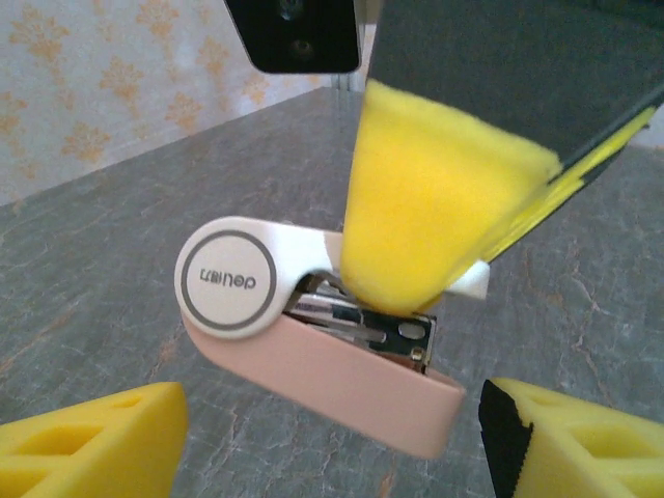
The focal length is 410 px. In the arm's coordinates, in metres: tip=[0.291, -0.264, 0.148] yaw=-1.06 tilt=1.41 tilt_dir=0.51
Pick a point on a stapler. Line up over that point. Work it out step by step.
Stapler: pixel (332, 363)
Spot straight below the gripper: (332, 401)
Error right in the image ~ 0.001 m
Error up in the image ~ -0.003 m
Image right, in the arm's axes = (cos(yaw), sin(yaw)) = (cos(-1.06), sin(-1.06)) = (0.489, -0.872)
Image up, in the arm's axes = (-sin(yaw), cos(yaw)) = (0.872, 0.489)
Move = error right * image right + error up * image up = 0.001 * (0.489, -0.872) + (-0.003) * (0.872, 0.489) = (-0.002, -0.002) m
New position = tip + move = (0.291, -0.264) + (-0.002, -0.002) = (0.289, -0.266) m
Length of the move = sqrt((-0.002)**2 + (-0.002)**2) = 0.003 m
Lined up before the move (within 0.02 m)? 0.003 < 0.02, so yes
